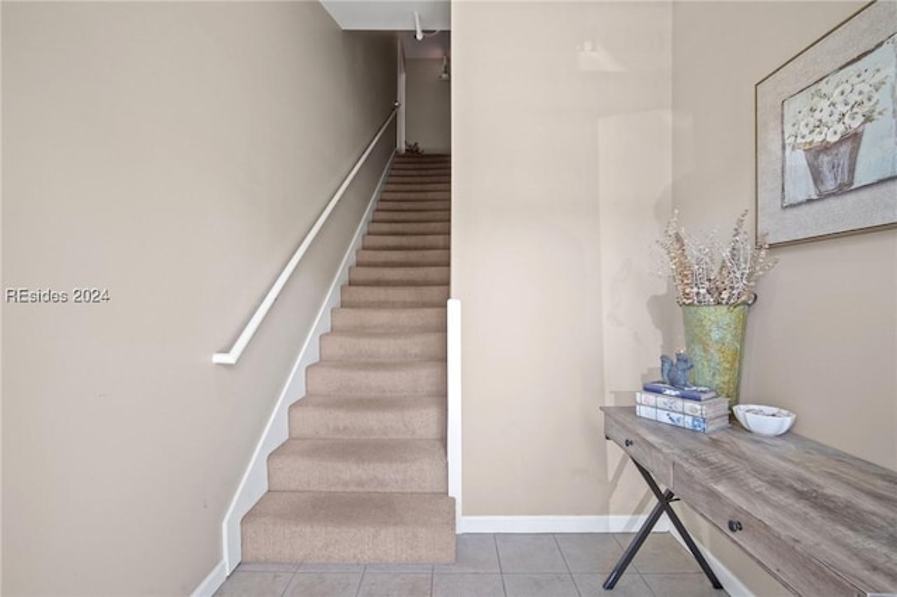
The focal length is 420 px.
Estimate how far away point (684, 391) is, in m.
1.413
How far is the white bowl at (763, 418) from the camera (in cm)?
129.9
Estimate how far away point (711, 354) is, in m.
1.473
